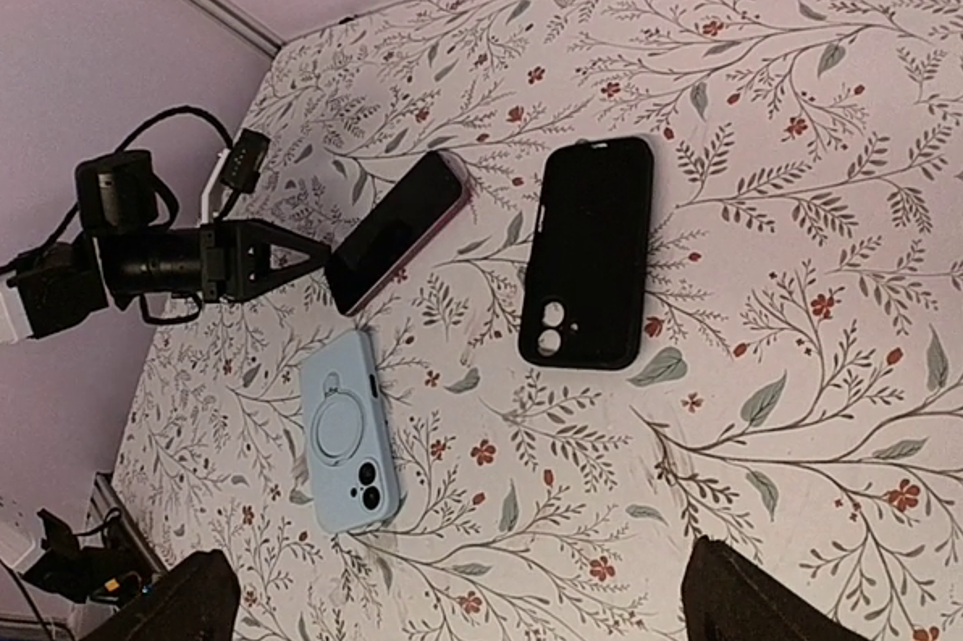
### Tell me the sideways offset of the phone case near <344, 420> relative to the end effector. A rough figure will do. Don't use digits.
eight centimetres left

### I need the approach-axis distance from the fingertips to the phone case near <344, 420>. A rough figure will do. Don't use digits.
twenty-six centimetres

